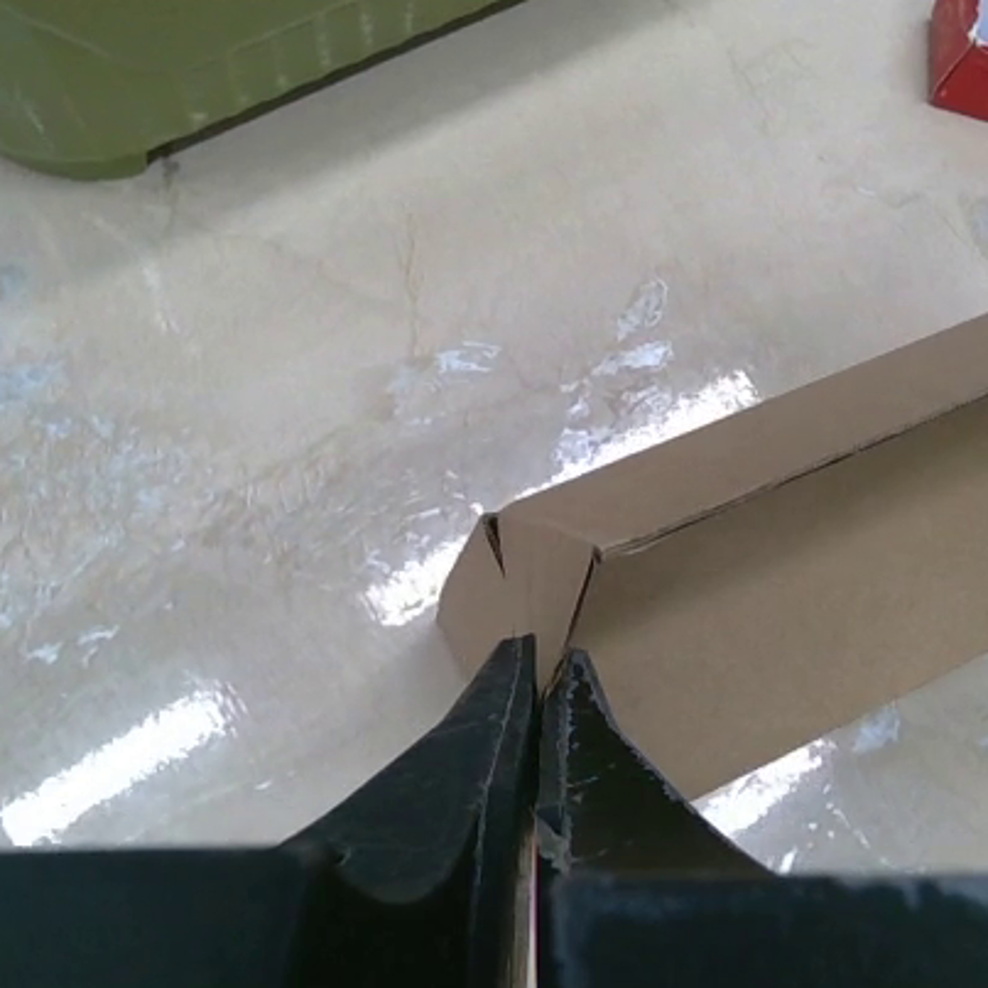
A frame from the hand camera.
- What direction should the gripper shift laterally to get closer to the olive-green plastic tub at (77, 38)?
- Left
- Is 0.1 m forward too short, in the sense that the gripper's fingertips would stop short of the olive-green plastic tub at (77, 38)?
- Yes
